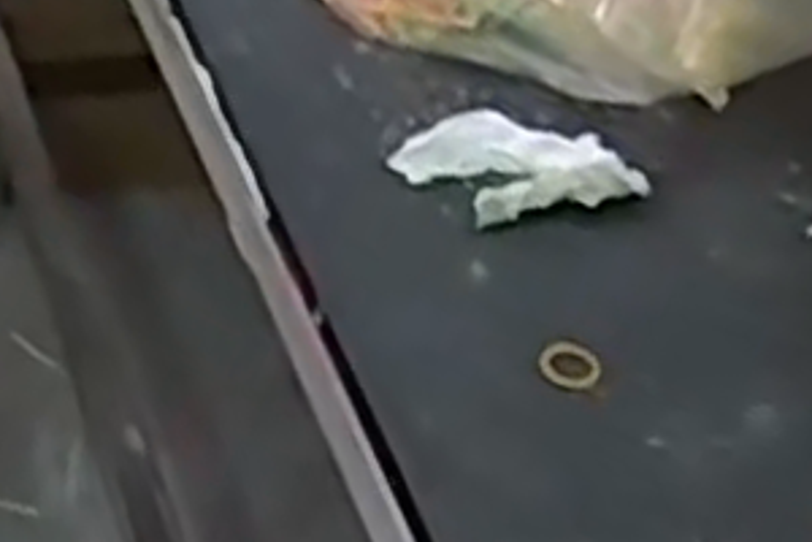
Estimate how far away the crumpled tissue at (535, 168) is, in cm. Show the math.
Opposite edges: (387, 157), (650, 191)
Actual size ~ 10.6 cm
Size in pixels = sqrt((650 - 387)**2 + (191 - 157)**2) = 265 px
Focal length ~ 1740 px
Depth = focal length * actual size / size in pixels = 1740 * 10.6 / 265 = 69.6 cm
